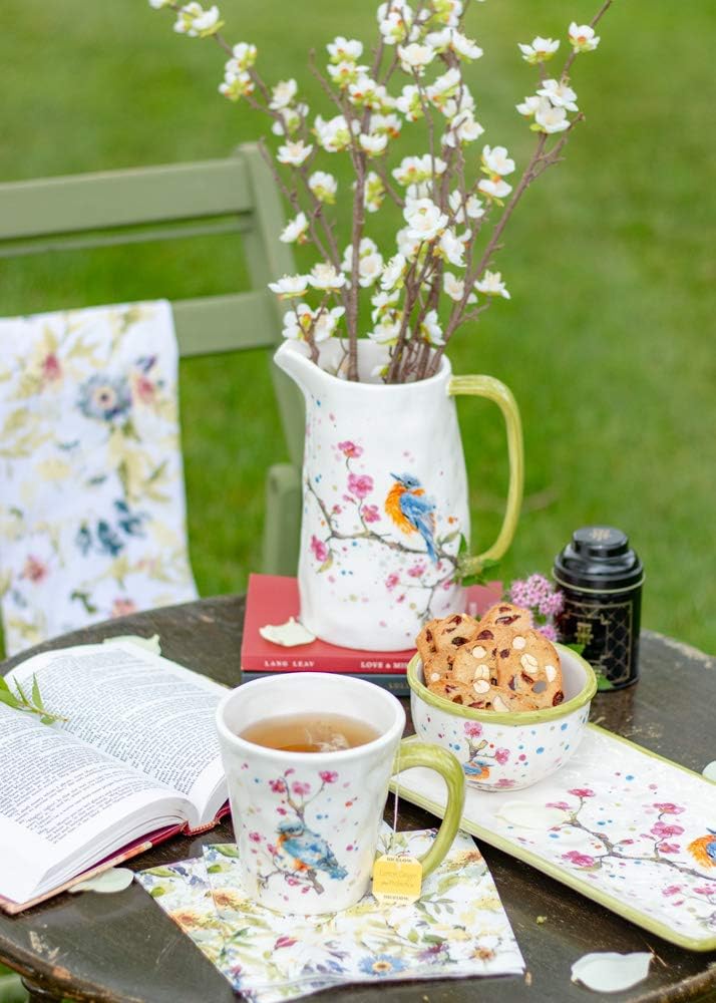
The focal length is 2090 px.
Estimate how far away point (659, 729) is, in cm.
141.1
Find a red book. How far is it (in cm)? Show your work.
Position in the image: (321, 653)
Edge pixels: (245, 635), (499, 599)
Span in pixels = sqrt((499 - 245)^2 + (635 - 599)^2) = 257 px
True span ≈ 17.8 cm
Depth = focal length * true span / span in pixels = 2090 * 17.8 / 257 = 144.8 cm
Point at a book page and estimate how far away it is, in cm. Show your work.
Position in the image: (137, 714)
Edge pixels: (45, 652), (222, 770)
Span in pixels = sqrt((222 - 45)^2 + (770 - 652)^2) = 213 px
True span ≈ 13.9 cm
Depth = focal length * true span / span in pixels = 2090 * 13.9 / 213 = 136.4 cm
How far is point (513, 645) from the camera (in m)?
1.295
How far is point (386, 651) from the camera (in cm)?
143.4
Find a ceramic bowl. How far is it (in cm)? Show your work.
Position in the image: (507, 732)
Edge pixels: (417, 734), (586, 722)
Span in pixels = sqrt((586 - 417)^2 + (734 - 722)^2) = 169 px
True span ≈ 10.3 cm
Depth = focal length * true span / span in pixels = 2090 * 10.3 / 169 = 127.4 cm
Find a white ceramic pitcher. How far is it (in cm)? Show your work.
Position in the image: (386, 496)
Edge pixels: (383, 349), (383, 650)
Span in pixels = 650 - 349 = 301 px
True span ≈ 20.2 cm
Depth = focal length * true span / span in pixels = 2090 * 20.2 / 301 = 140.3 cm
